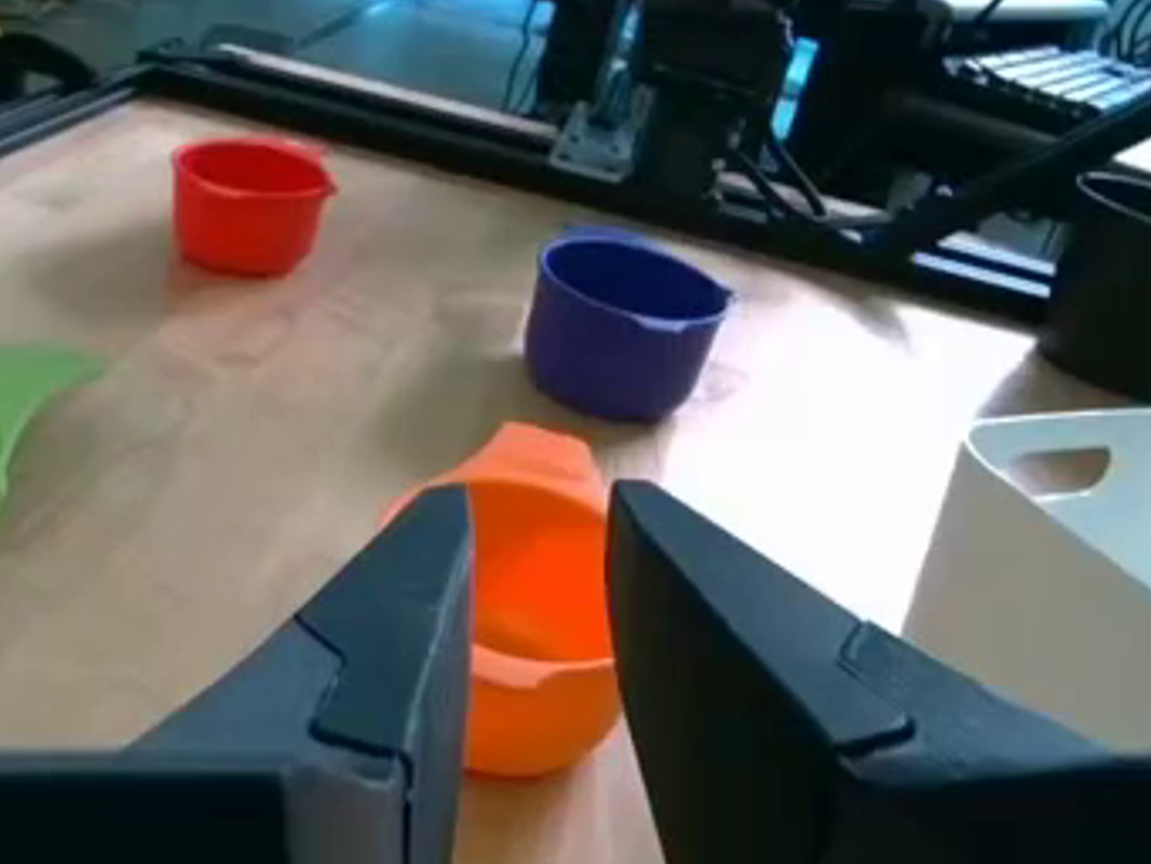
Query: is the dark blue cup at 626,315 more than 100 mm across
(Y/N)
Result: N
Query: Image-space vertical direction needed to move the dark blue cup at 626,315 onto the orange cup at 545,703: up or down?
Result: Down
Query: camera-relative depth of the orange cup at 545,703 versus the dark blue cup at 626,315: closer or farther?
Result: Closer
